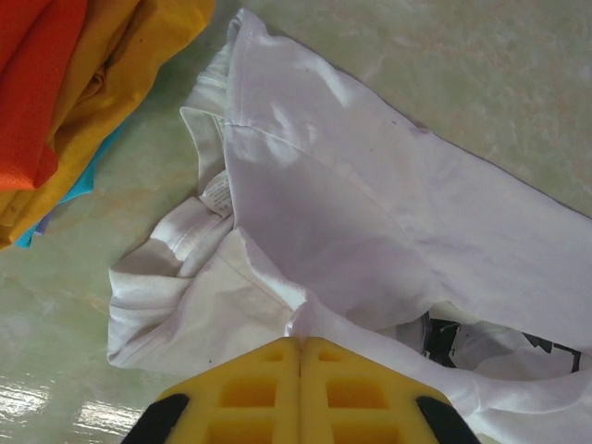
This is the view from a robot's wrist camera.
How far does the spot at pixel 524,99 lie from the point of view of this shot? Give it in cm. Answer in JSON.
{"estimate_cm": 36.4}
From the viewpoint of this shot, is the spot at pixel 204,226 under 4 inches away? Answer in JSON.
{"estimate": false}
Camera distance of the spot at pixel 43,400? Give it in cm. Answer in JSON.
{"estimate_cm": 21.7}
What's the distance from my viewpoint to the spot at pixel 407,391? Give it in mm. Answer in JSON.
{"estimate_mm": 65}
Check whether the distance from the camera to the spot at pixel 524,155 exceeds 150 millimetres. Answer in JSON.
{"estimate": true}
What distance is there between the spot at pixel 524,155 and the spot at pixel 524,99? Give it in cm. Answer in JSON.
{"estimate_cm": 5.7}
